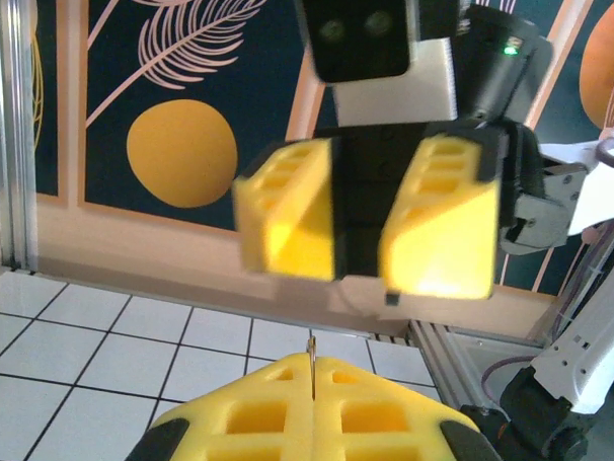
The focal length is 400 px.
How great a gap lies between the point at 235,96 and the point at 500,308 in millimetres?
641

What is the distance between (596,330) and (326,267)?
15.91 inches

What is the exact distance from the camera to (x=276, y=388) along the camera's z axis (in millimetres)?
74

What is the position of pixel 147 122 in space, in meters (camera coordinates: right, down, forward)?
(-0.250, -0.170, 0.624)

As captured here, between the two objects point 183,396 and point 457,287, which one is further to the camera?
point 183,396

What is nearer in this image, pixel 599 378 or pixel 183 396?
pixel 599 378

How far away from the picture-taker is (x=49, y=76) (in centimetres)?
58.8

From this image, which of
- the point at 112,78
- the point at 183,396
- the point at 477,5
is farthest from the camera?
the point at 112,78

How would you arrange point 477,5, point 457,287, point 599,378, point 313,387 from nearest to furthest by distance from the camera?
point 313,387
point 457,287
point 477,5
point 599,378

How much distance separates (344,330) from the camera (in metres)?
0.745

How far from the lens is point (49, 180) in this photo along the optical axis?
25.68 inches

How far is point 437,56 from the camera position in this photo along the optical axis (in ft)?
0.500

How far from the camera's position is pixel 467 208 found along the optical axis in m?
0.102

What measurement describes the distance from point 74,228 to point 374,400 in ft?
2.440

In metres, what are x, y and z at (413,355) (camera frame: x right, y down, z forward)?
(0.186, 0.216, 0.695)

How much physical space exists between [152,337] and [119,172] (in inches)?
10.85

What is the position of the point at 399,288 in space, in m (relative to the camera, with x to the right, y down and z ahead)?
(0.023, 0.014, 0.098)

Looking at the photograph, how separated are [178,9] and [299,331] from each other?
20.62 inches

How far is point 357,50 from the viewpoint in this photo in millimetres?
158

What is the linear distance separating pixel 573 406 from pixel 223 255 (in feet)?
1.789

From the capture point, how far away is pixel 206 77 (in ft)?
1.975

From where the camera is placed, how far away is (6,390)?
44.6 cm

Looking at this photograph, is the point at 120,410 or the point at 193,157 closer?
the point at 120,410
